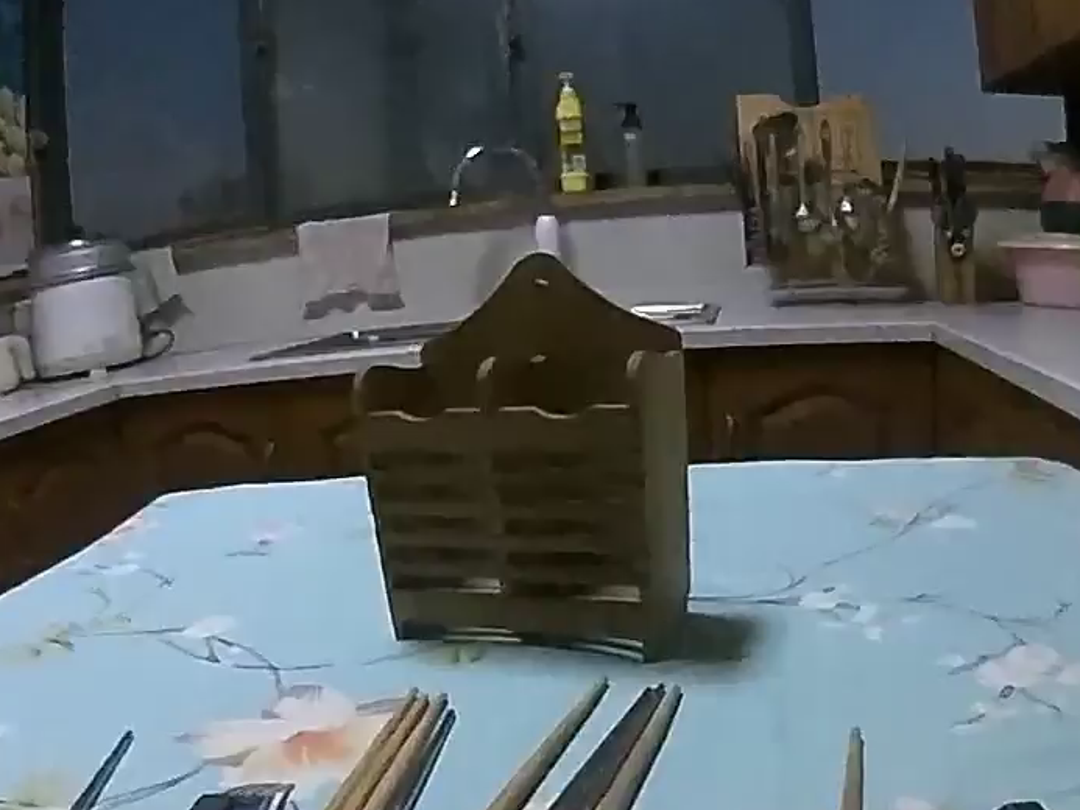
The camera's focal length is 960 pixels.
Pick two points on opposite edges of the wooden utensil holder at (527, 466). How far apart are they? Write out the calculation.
True size ≈ 18.9 cm
Opposite edges: (517, 265), (524, 639)
Apparent size = √((524 − 517)² + (639 − 265)²) = 374 px
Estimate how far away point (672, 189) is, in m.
1.893
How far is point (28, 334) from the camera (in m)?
1.782
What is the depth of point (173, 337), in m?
2.110
